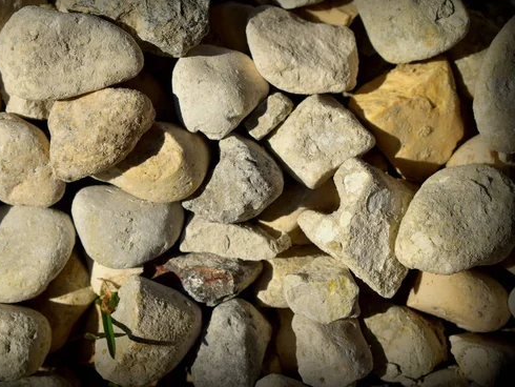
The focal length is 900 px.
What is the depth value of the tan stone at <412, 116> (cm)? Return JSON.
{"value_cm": 32.0}
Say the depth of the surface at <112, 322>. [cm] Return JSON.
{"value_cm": 31.6}
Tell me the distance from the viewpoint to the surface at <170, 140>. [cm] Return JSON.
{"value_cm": 30.7}
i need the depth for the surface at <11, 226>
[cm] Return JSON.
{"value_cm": 32.2}
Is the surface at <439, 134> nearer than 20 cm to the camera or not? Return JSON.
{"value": false}
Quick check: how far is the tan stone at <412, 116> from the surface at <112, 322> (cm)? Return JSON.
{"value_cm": 12.9}
